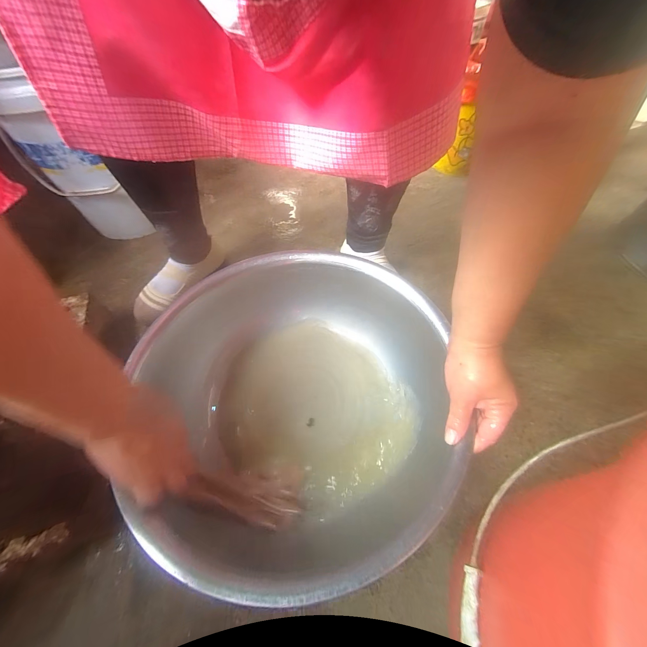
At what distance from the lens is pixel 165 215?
502 millimetres

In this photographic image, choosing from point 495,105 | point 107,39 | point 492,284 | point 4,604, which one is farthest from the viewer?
point 4,604

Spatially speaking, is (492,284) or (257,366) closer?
(492,284)

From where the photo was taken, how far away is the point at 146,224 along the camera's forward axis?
72.8 centimetres

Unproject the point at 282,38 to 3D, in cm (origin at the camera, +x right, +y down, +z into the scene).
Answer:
(-4.6, -32.5, 31.8)

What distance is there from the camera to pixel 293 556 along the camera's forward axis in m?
0.349

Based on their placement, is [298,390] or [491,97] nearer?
[491,97]

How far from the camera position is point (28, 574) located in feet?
1.177

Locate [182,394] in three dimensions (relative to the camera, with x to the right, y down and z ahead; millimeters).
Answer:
(-211, 106, 418)

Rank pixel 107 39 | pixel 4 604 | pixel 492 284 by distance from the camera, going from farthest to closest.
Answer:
pixel 4 604, pixel 107 39, pixel 492 284

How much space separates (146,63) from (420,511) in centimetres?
61.3

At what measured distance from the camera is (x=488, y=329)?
0.908 ft

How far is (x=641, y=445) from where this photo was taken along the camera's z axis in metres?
0.139

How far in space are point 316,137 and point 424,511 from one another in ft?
1.658

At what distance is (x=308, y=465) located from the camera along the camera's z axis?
1.412ft

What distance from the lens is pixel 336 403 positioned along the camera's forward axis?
49.1 cm

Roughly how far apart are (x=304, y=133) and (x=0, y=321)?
379mm

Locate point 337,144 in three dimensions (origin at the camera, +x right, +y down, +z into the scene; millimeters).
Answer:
(19, -245, 382)

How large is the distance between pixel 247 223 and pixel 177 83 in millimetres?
460

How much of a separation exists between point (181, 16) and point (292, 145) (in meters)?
0.168

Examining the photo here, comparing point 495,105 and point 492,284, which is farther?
point 492,284

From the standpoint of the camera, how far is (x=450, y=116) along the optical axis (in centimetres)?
37.5

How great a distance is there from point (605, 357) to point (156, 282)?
0.899 metres
